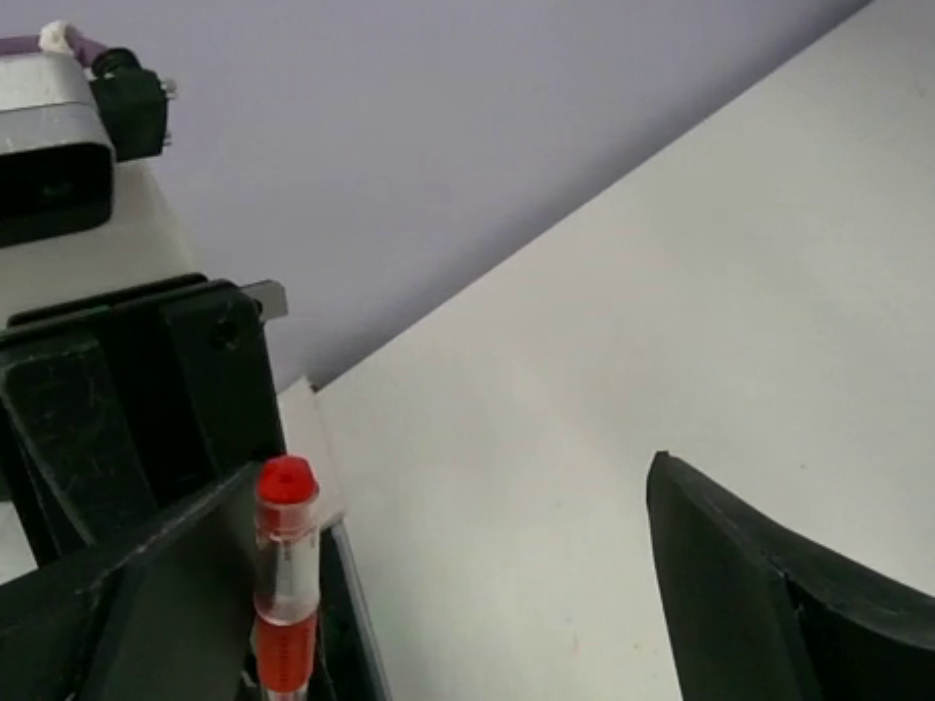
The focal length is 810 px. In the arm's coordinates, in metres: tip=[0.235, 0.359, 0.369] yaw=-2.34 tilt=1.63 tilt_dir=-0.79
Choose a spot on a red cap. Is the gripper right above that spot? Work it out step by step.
Red cap: at (287, 482)
Going straight down, the gripper lands: below the image
Offset right in the image ≈ -0.014 m
Offset up in the image ≈ -0.015 m, after correcting for the viewing angle (in raw pixels, the point is above the landing spot)
Image right, in the arm's axes = (cos(yaw), sin(yaw)) = (cos(-2.34), sin(-2.34)) = (-0.696, -0.718)
Image up, in the arm's axes = (-sin(yaw), cos(yaw)) = (0.718, -0.696)
Move = offset right · image right + offset up · image up = -0.014 · (-0.696, -0.718) + (-0.015) · (0.718, -0.696) = (-0.001, 0.020) m
Target = tip + move = (0.235, 0.359) + (-0.001, 0.020) = (0.234, 0.379) m
Distance to move = √((-0.001)² + 0.020²) = 0.02002 m
Lined up (within 0.02 m)? 0.02002 ≥ 0.02, so no
